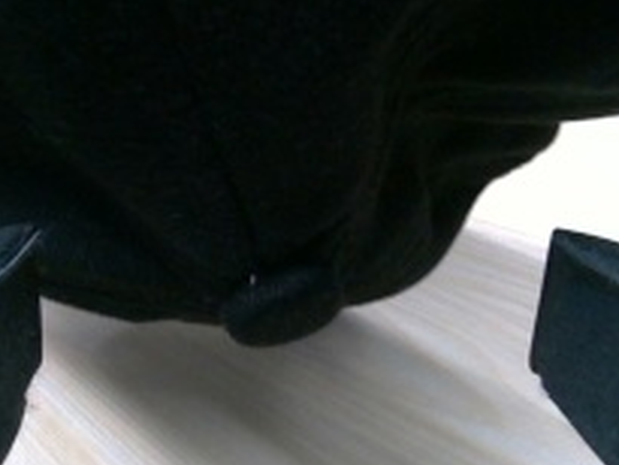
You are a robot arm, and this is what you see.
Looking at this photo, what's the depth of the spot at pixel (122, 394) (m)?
0.245 m
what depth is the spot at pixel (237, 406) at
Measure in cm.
24.0 cm
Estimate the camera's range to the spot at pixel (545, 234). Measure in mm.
316 mm
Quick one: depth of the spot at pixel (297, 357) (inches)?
10.2 in
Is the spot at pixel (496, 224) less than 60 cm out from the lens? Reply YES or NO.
YES
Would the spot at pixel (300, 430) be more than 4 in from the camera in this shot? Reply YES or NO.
YES
